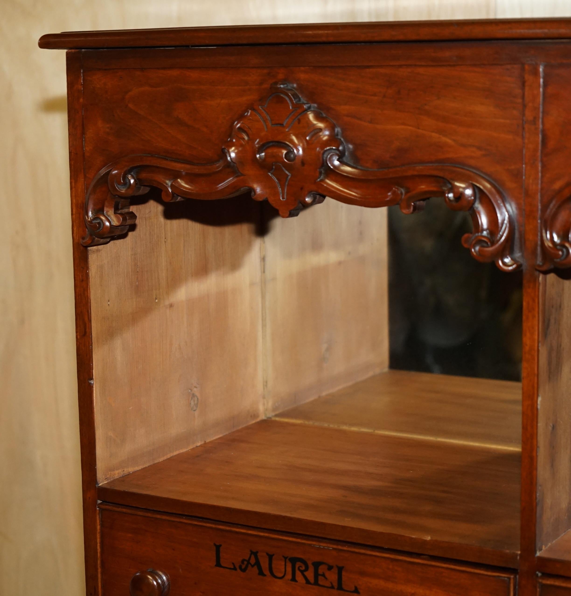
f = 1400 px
greater camera distance (the wooden shelf at (363, 469), the carved scroll ornament at (300, 179))	wooden shelf
the carved scroll ornament at (300, 179) actual length (m)	0.34
est. length of the wooden shelf at (363, 469) (m)	0.41
